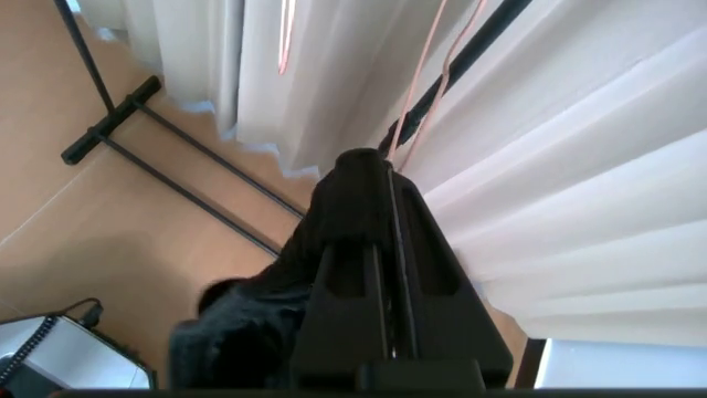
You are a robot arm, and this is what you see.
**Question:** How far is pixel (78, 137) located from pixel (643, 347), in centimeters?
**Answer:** That's roughly 186.1cm.

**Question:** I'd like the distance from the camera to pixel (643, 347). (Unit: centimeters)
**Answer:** Somewhere near 104.6cm.

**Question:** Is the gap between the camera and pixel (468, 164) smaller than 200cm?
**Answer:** yes

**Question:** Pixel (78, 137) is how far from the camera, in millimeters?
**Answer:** Looks like 1163mm.

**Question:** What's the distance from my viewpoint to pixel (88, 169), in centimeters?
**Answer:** Its depth is about 114.3cm.

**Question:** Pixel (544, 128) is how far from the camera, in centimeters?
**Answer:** The depth is 65.0cm.

